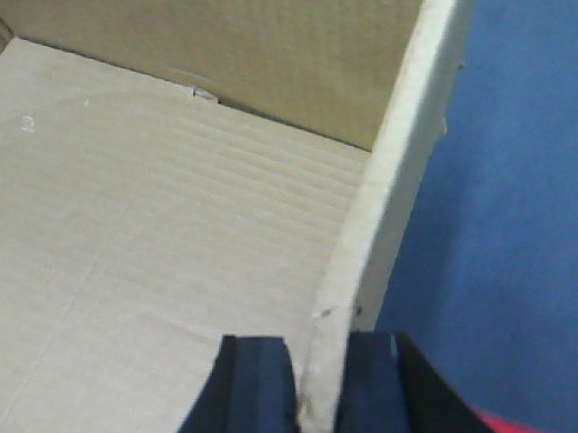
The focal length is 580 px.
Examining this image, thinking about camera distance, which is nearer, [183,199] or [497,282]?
[183,199]

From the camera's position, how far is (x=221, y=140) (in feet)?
1.112

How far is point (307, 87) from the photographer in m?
0.299

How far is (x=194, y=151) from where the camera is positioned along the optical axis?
0.339m

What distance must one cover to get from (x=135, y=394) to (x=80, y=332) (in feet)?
0.148

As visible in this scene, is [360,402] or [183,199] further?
[183,199]

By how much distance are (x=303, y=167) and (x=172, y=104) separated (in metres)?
0.090

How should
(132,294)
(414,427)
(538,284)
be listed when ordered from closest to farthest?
(414,427), (132,294), (538,284)

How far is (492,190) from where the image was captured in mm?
479

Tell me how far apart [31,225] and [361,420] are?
0.296 metres

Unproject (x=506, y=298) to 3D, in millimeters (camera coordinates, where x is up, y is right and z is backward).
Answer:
(-63, 167, -445)

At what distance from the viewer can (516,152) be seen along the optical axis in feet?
1.612

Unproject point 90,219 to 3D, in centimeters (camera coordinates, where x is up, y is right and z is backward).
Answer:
(-0.2, -11.1, -33.0)

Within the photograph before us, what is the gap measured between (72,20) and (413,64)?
0.290 meters

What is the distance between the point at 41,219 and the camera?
334 mm

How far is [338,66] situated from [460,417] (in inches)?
8.59

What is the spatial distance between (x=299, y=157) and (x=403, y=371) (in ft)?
0.807

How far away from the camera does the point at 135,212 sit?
328 mm

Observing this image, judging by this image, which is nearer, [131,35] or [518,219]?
[131,35]

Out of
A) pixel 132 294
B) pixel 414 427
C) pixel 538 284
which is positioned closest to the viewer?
pixel 414 427

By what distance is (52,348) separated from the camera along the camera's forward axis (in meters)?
0.301

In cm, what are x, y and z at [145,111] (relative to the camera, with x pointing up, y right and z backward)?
(6.3, -8.6, -35.4)

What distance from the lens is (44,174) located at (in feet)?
1.139
